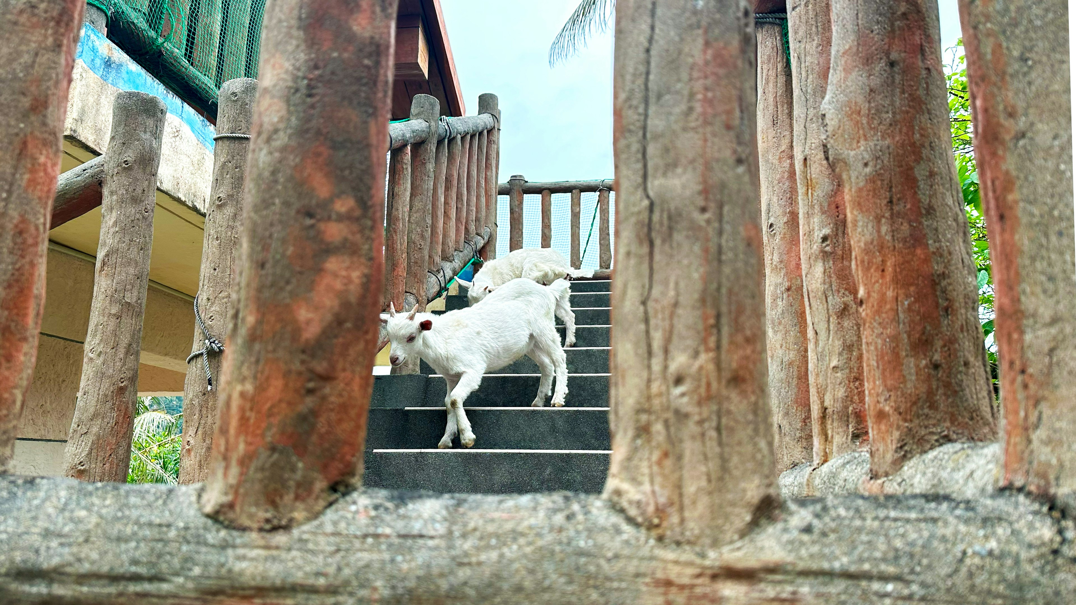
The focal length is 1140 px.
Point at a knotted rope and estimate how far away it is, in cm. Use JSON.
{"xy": [207, 348], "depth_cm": 281.9}
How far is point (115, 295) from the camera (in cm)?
287.8
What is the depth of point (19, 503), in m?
1.740
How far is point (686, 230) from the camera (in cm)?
169.3
